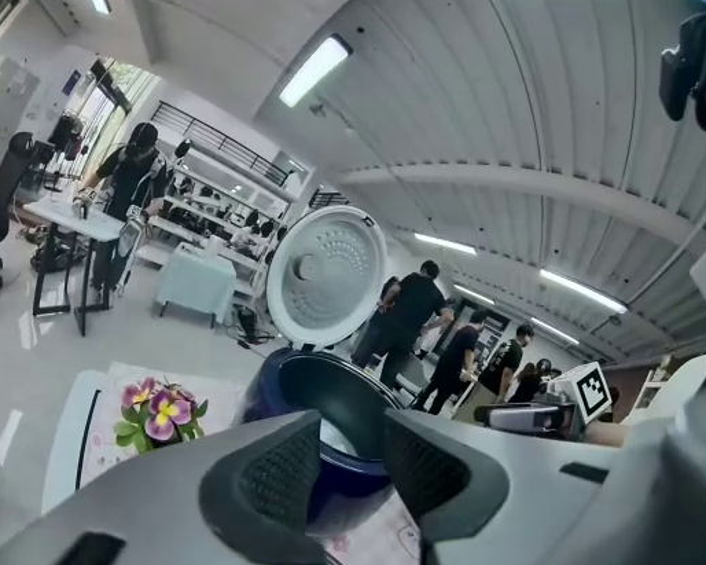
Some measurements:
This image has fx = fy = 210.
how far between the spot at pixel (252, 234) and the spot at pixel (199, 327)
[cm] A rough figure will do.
They're about 172 cm apart.

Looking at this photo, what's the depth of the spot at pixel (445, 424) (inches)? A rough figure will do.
Its depth is about 3 in.

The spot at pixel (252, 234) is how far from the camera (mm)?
Its depth is about 2991 mm.

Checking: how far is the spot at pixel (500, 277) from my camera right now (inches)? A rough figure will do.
Maybe 153 in.

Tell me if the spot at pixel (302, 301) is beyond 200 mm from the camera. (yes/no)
yes

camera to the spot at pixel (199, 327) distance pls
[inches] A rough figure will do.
Its depth is about 68 in.

